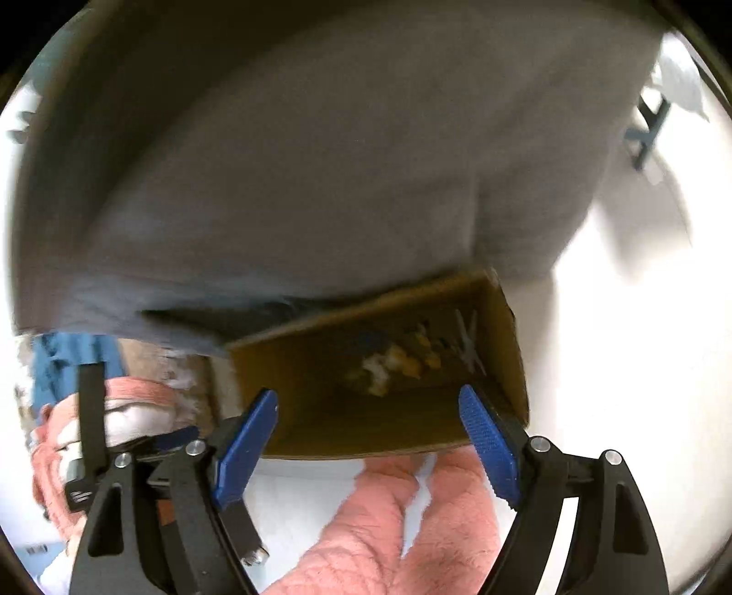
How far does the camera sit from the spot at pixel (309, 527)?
Relative to the camera, the spot at pixel (309, 527) sits at a depth of 753 millimeters.

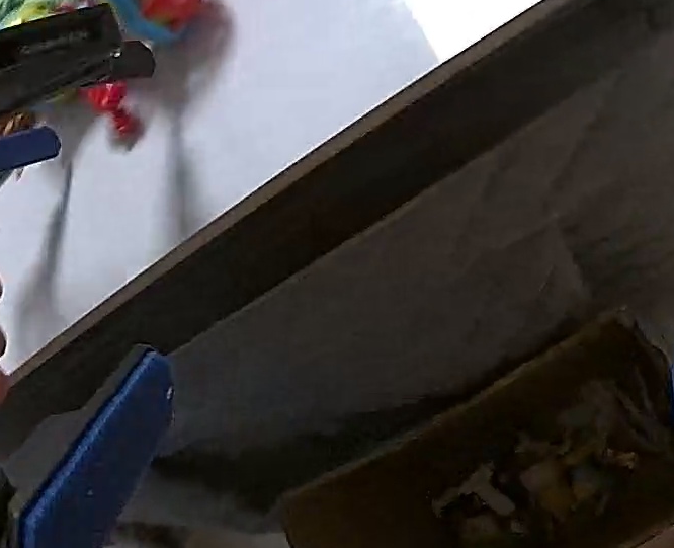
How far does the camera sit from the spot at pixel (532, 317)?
Relative to the camera, the spot at pixel (532, 317) sits at a depth of 478 millimeters.

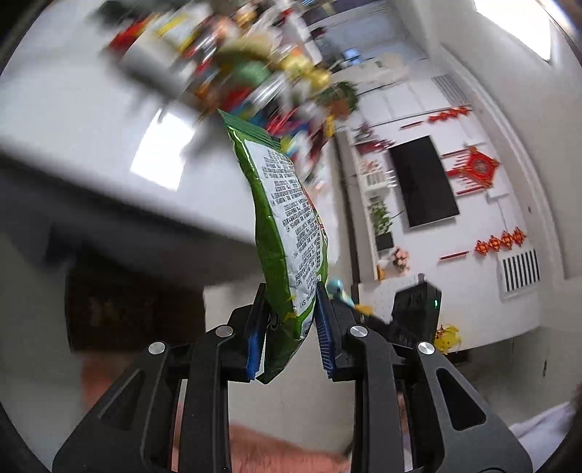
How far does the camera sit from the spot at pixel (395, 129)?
Relative to the camera, the spot at pixel (395, 129) sits at a depth of 2750 millimeters.

